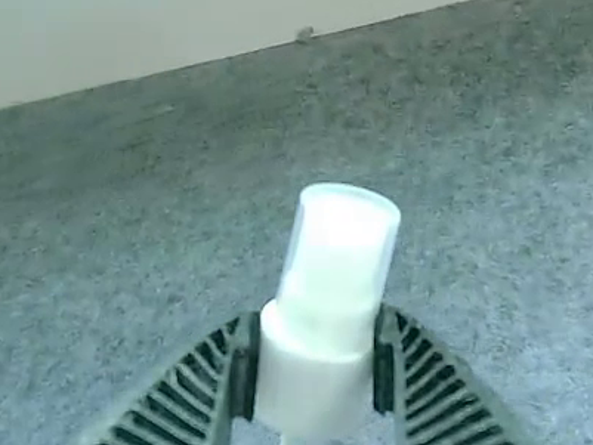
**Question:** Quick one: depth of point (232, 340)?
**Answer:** Roughly 121 millimetres from the viewpoint.

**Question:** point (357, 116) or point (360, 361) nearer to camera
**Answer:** That's point (360, 361).

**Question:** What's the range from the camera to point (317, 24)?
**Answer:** Somewhere near 437 millimetres.

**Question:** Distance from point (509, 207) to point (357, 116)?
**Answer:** 109 millimetres or so.

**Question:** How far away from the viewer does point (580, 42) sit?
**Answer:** I'd say 381 millimetres.

